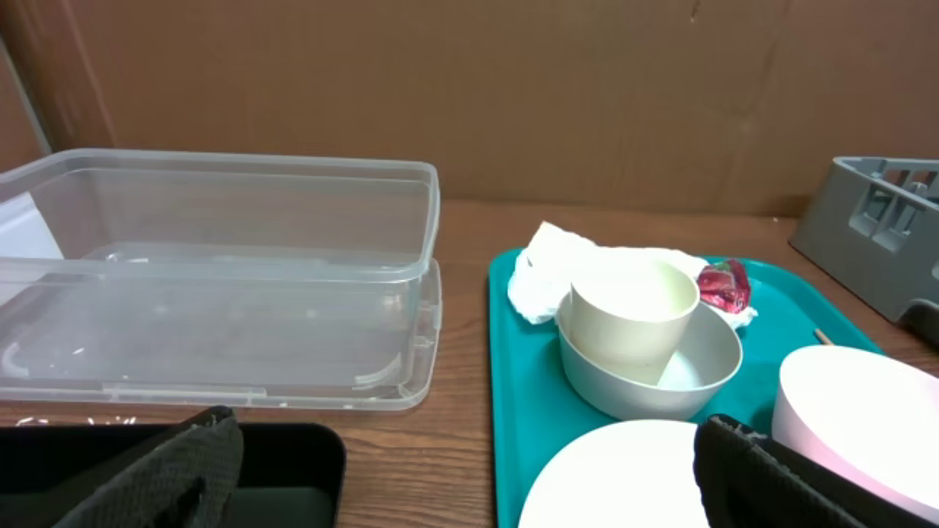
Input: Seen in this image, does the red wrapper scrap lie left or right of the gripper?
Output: Right.
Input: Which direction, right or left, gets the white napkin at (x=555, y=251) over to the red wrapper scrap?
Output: Right.
